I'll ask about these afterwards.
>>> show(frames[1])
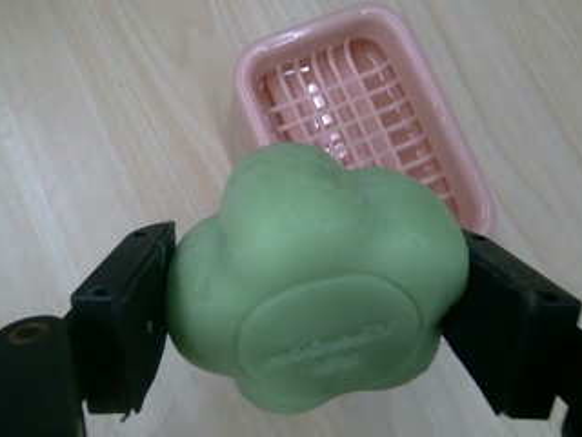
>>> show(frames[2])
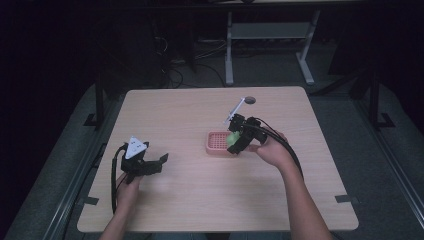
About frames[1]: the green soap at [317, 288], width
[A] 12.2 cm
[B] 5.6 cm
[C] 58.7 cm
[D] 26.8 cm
[B] 5.6 cm
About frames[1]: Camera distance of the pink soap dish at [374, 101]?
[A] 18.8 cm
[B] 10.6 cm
[A] 18.8 cm
